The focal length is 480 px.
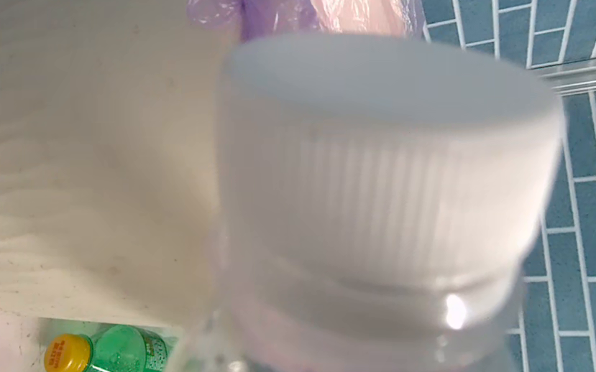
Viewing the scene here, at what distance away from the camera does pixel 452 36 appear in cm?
59.5

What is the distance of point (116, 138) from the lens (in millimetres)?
200

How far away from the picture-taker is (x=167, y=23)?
18.2cm

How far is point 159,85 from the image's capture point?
18.6cm

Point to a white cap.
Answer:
[387,155]

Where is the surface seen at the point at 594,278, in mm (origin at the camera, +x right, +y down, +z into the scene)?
(390, 114, 610)

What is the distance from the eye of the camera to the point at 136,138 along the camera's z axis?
0.196 meters

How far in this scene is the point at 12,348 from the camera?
1.272 feet

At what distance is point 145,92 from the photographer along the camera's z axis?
0.623 feet

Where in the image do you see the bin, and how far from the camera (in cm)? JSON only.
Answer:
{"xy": [30, 155], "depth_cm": 22.5}

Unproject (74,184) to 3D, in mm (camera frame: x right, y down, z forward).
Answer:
(-97, -1, 217)

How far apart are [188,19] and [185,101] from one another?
0.028 metres

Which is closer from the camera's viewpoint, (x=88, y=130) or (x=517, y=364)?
(x=88, y=130)

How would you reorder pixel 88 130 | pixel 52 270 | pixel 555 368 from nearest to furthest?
pixel 88 130 < pixel 52 270 < pixel 555 368

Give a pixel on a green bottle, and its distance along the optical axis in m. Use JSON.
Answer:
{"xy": [127, 363], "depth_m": 0.416}

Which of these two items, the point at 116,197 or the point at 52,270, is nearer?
the point at 116,197

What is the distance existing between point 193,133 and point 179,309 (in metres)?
0.092

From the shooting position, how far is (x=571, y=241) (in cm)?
63.1

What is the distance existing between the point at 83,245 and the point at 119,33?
0.093 m

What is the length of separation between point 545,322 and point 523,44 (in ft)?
1.125
